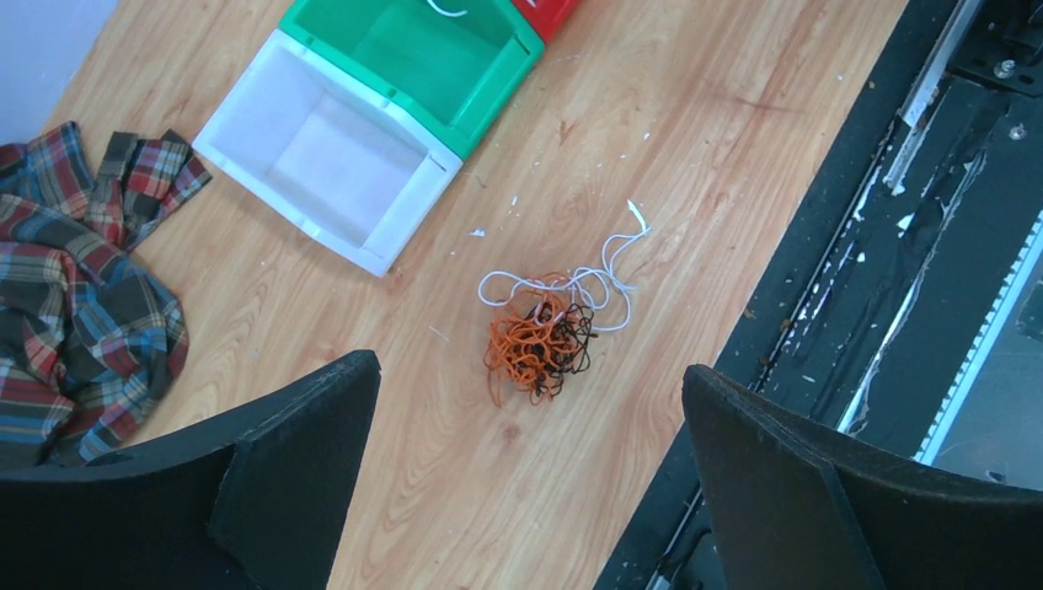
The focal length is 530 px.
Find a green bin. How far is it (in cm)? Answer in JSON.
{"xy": [443, 64], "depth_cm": 48.9}
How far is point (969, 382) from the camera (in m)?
0.391
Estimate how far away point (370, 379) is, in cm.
14.4
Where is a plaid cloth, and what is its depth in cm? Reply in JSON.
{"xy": [92, 322], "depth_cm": 48.0}
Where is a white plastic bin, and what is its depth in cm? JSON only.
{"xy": [305, 135], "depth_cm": 49.9}
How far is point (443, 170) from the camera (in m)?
0.439
